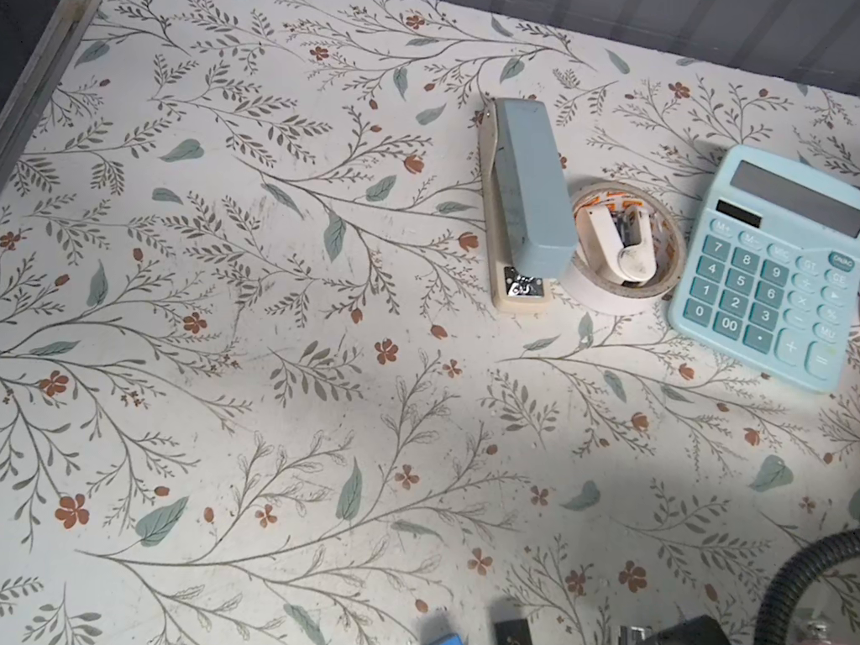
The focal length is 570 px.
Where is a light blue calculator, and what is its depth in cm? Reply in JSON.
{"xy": [783, 233], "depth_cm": 41.0}
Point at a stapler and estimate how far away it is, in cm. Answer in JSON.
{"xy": [532, 239], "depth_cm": 34.0}
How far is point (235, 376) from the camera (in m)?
0.36
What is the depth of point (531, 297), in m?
0.39
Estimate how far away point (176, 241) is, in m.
0.39
